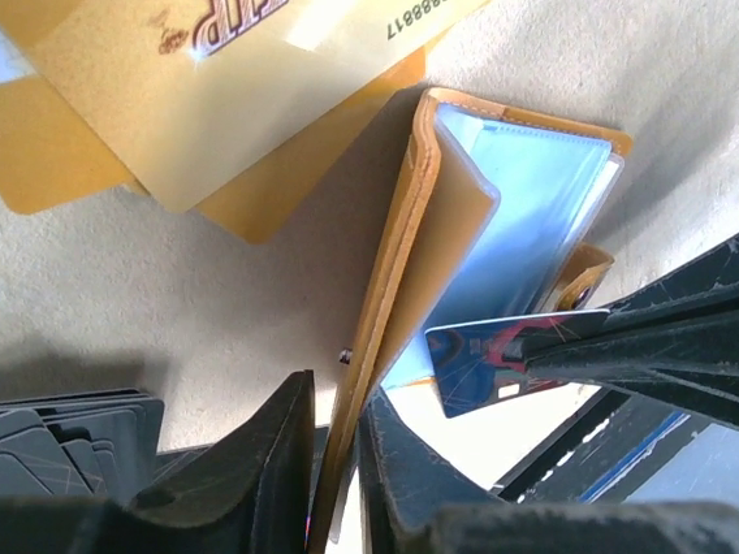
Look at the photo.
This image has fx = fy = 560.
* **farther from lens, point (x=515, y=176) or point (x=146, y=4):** point (x=515, y=176)
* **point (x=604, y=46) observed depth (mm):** 166
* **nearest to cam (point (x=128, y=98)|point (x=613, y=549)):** point (x=613, y=549)
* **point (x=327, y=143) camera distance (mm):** 119
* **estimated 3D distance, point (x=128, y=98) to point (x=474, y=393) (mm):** 158
